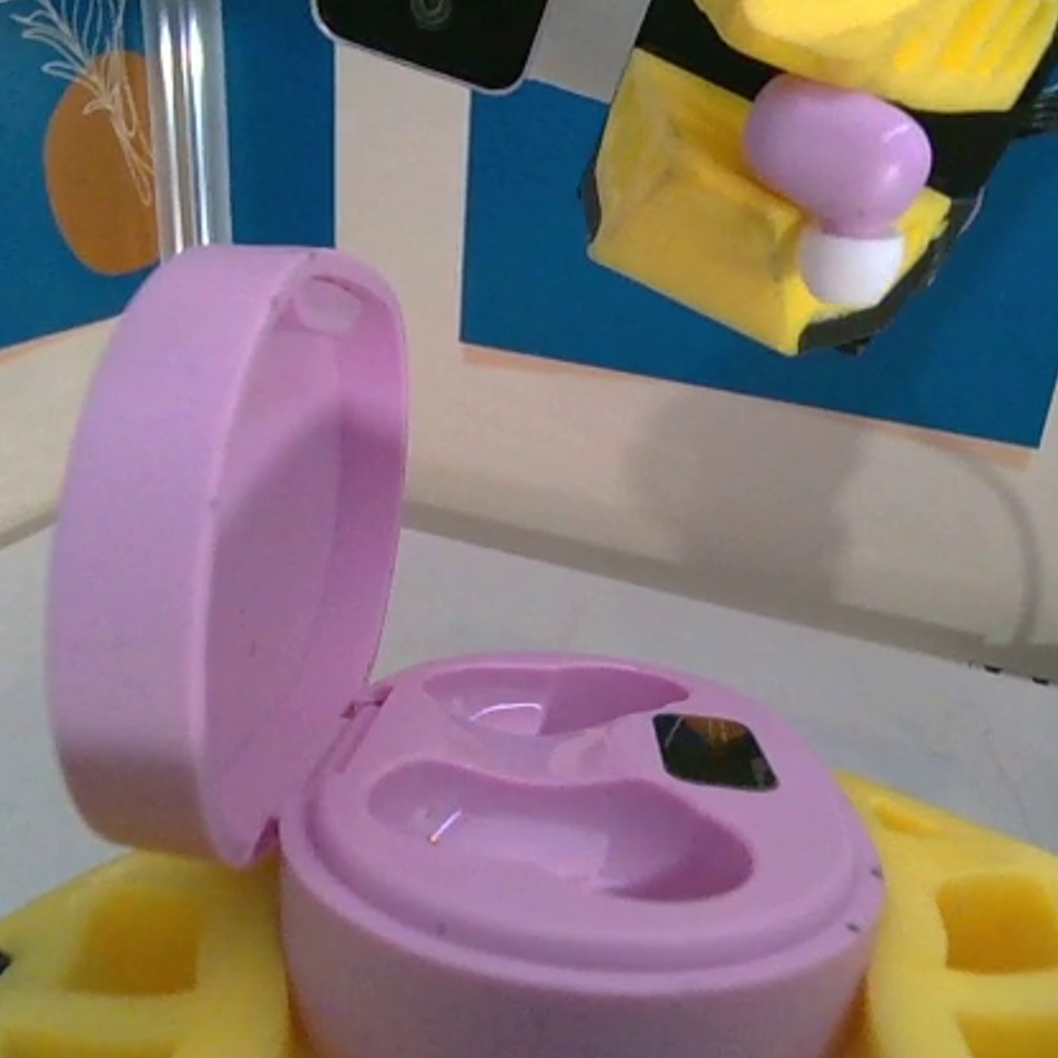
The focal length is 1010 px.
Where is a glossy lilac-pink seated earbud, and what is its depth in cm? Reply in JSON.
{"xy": [845, 154], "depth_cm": 10.8}
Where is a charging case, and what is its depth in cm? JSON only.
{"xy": [516, 898], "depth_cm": 6.2}
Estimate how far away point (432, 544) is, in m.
0.737
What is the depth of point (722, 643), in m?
0.639
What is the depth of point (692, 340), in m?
0.713
